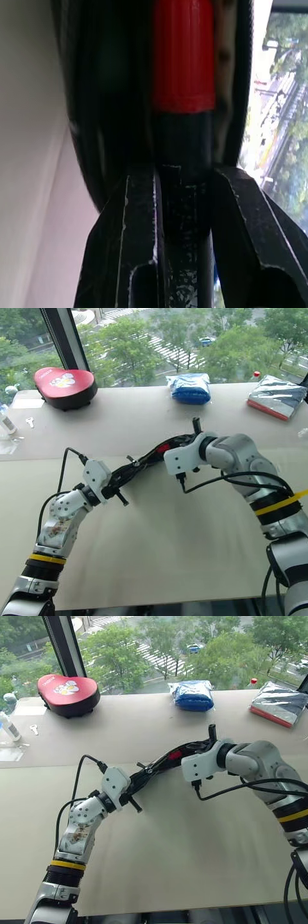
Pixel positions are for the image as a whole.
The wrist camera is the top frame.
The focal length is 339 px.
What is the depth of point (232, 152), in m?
0.098
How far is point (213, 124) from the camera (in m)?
0.096
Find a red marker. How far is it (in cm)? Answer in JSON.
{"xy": [181, 48], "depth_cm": 8.4}
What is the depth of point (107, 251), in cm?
6.0
